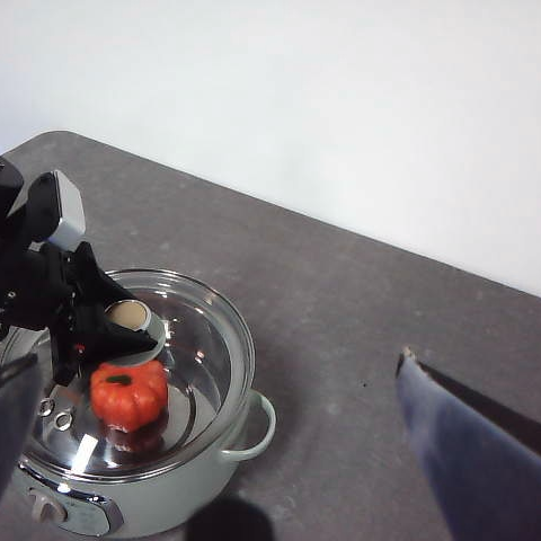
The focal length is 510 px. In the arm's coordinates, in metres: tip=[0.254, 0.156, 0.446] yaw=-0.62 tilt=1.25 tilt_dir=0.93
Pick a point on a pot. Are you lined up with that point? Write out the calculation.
Pot: at (189, 496)
Going straight down, the gripper lands: below the picture
Gap right in the picture ≈ 0.000 m
Gap up in the picture ≈ 0.136 m
Picture right, in the arm's axes = (cos(yaw), sin(yaw)) = (cos(-0.62), sin(-0.62)) = (0.814, -0.581)
Picture up, in the arm's axes = (-sin(yaw), cos(yaw)) = (0.581, 0.814)
Move = gap right × picture right + gap up × picture up = 0.000 × (0.814, -0.581) + 0.136 × (0.581, 0.814) = (0.079, 0.111) m
New position = tip + move = (0.254, 0.156) + (0.079, 0.111) = (0.333, 0.267) m
Length of the move = √(0.079² + 0.111²) = 0.136 m
Lined up (within 0.02 m)? 0.136 ≥ 0.02, so no
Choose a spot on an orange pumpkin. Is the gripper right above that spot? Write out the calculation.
Orange pumpkin: at (129, 392)
Going straight down, the gripper lands: below the picture
Gap right in the picture ≈ -0.065 m
Gap up in the picture ≈ 0.219 m
Picture right, in the arm's axes = (cos(yaw), sin(yaw)) = (cos(-0.62), sin(-0.62)) = (0.814, -0.581)
Picture up, in the arm's axes = (-sin(yaw), cos(yaw)) = (0.581, 0.814)
Move = gap right × picture right + gap up × picture up = -0.065 × (0.814, -0.581) + 0.219 × (0.581, 0.814) = (0.074, 0.216) m
New position = tip + move = (0.254, 0.156) + (0.074, 0.216) = (0.328, 0.372) m
Length of the move = √(0.074² + 0.216²) = 0.228 m
Lined up (within 0.02 m)? 0.228 ≥ 0.02, so no
